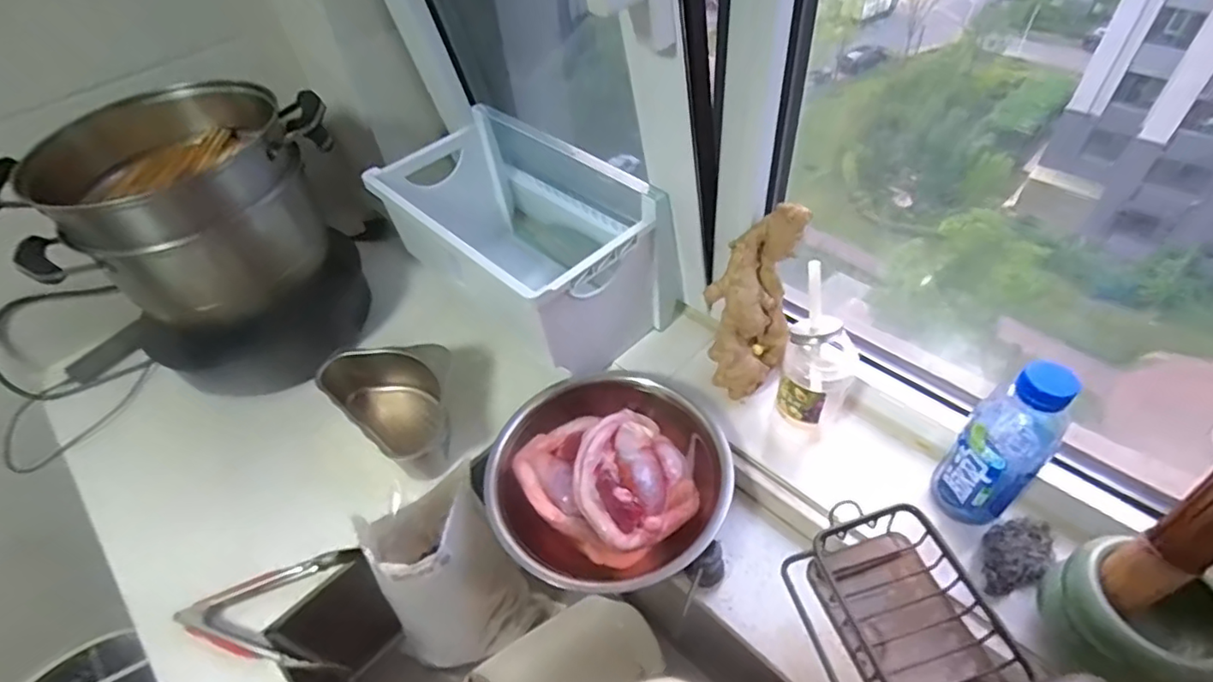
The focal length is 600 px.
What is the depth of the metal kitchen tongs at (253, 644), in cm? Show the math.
Opposite edges: (174, 617), (361, 551)
True size ≈ 21.3 cm
Size in pixels = √((361 − 174)² + (617 − 551)²) = 198 px
Depth = focal length × true size ÷ size in pixels = 600 × 21.3 ÷ 198 = 64.5 cm
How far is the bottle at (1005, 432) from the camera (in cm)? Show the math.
Opposite edges: (1059, 363), (954, 519)
True size ≈ 17.5 cm
Size in pixels = √((1059 − 954)² + (519 − 363)²) = 188 px
Depth = focal length × true size ÷ size in pixels = 600 × 17.5 ÷ 188 = 55.9 cm
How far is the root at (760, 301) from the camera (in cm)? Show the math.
Opposite edges: (779, 204), (742, 399)
True size ≈ 23.4 cm
Size in pixels = √((779 − 742)² + (399 − 204)²) = 198 px
Depth = focal length × true size ÷ size in pixels = 600 × 23.4 ÷ 198 = 70.9 cm
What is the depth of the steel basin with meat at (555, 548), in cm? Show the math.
Opposite edges: (483, 478), (735, 478)
True size ≈ 28.6 cm
Size in pixels = 735 − 483 = 252 px
Depth = focal length × true size ÷ size in pixels = 600 × 28.6 ÷ 252 = 68.1 cm
